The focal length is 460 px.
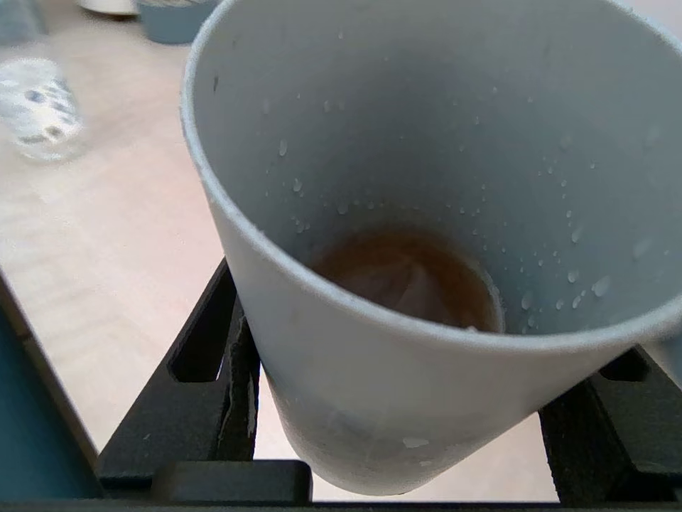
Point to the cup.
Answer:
[458,177]

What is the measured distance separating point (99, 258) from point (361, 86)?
0.374 m

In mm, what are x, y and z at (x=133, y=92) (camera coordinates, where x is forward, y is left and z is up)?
(601, 269, 212)

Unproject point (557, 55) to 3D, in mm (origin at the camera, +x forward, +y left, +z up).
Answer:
(84, -40, 37)

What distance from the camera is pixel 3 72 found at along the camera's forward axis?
16.82 inches

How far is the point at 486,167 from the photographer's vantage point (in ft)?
0.351

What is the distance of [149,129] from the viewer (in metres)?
0.543

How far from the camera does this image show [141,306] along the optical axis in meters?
0.366

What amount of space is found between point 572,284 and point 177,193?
1.424 ft

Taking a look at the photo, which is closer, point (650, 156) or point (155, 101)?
point (650, 156)

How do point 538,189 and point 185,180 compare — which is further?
point 185,180

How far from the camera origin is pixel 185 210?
17.47 inches

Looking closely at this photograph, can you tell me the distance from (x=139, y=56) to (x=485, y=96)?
71.0 centimetres

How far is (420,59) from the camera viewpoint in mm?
95

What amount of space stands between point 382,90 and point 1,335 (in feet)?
2.682

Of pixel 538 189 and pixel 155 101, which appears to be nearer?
pixel 538 189

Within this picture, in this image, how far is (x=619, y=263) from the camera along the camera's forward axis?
7.7 cm

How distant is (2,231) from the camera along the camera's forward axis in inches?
16.71
